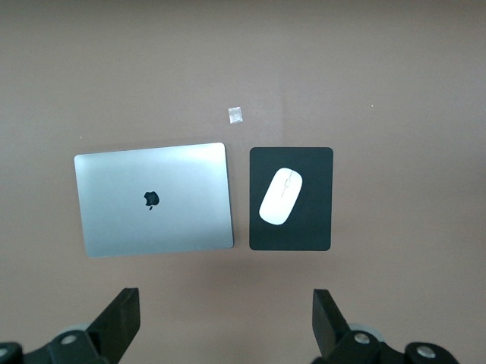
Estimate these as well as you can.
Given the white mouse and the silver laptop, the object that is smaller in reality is the white mouse.
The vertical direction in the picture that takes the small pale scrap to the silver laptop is down.
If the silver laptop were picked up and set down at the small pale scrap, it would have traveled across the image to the right.
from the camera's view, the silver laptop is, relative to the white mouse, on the left.
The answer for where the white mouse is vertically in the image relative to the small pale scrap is down.
